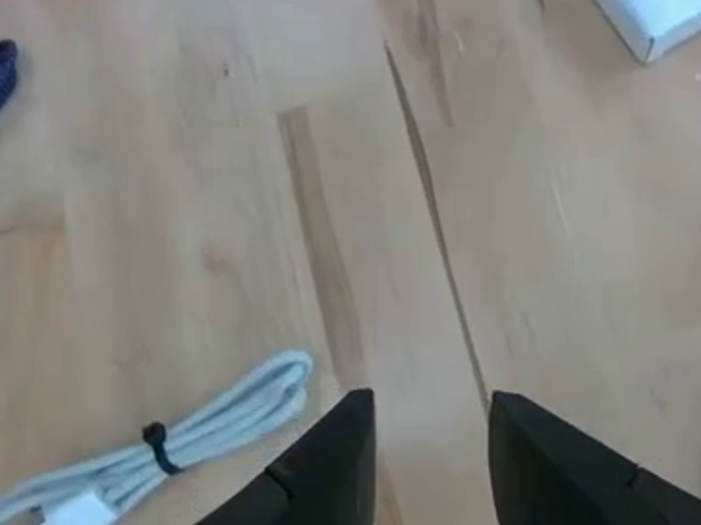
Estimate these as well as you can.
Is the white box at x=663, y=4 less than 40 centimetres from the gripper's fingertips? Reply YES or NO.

YES.

